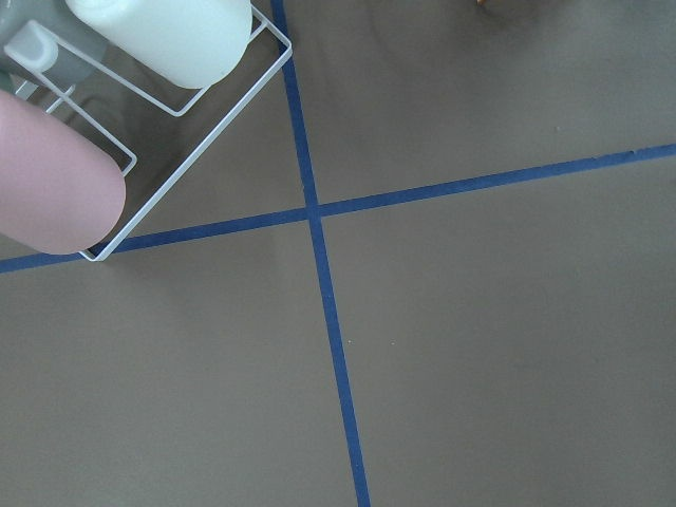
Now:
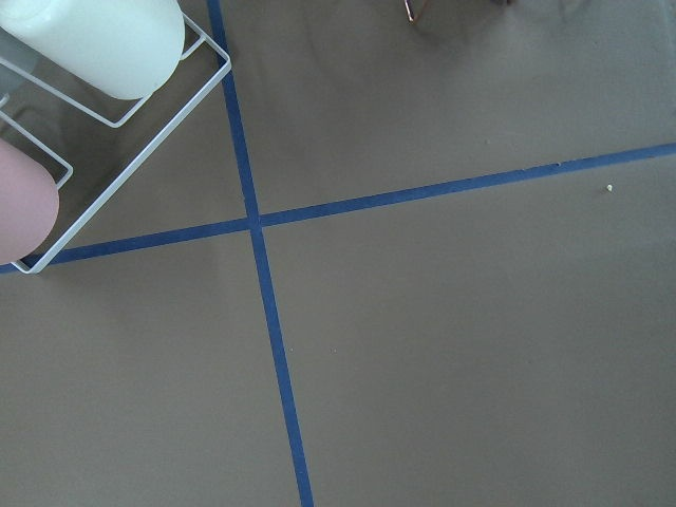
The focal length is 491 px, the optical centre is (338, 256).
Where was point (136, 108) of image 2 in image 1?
[198, 97]
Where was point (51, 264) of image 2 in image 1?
[115, 252]
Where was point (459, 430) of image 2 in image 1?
[521, 428]
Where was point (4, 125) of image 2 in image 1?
[72, 112]
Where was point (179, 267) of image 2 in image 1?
[238, 257]
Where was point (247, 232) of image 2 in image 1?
[306, 222]
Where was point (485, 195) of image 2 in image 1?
[553, 185]
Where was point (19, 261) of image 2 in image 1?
[86, 250]
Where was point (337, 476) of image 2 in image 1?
[394, 470]
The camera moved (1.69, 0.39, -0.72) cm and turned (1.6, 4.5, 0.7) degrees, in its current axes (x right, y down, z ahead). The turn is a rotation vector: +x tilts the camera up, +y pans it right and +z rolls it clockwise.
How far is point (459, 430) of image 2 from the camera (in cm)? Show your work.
Same point in image 1: (521, 428)
Lens distortion: small
Without the rotation = (521, 428) rotated by (-1.6, -4.5, -0.7) degrees = (482, 437)
Shift in x = 482 - 459 = 23 px
Pixels from centre = 482 - 338 = 144 px
Depth = (focal length · move right - pixels from centre · move ahead) / shift = (491 · 1.69 - 144 · (-0.72)) / 23 = (829.79 - (-103.68)) / 23 = 933.47 / 23 = 40.6 cm
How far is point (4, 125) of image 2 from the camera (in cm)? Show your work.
Same point in image 1: (72, 112)
Lens distortion: small
Without the rotation = (72, 112) rotated by (-1.6, -4.5, -0.7) degrees = (20, 124)
Shift in x = 20 - 4 = 16 px
Pixels from centre = 20 - 338 = -318 px
Depth = (focal length · move right - pixels from centre · move ahead) / shift = (491 · 1.69 - (-318) · (-0.72)) / 16 = (829.79 - 228.96) / 16 = 600.83 / 16 = 37.6 cm
